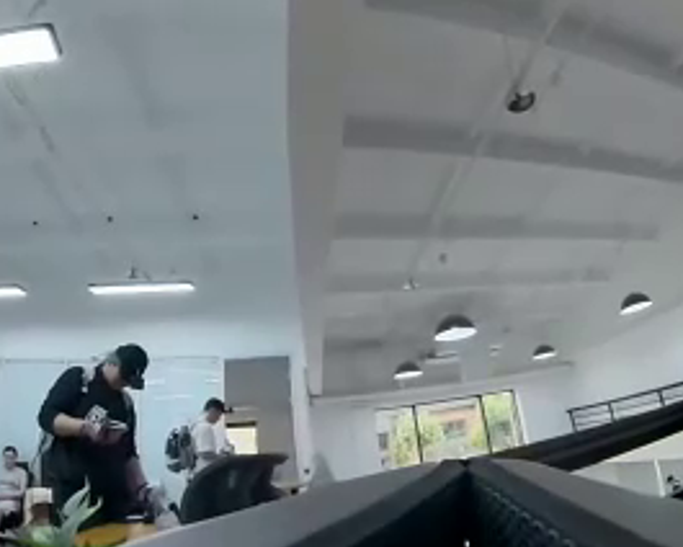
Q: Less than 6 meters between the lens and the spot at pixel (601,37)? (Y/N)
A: Y
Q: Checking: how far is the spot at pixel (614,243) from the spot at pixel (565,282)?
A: 1.16 meters
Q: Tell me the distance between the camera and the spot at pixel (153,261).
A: 5.85 meters
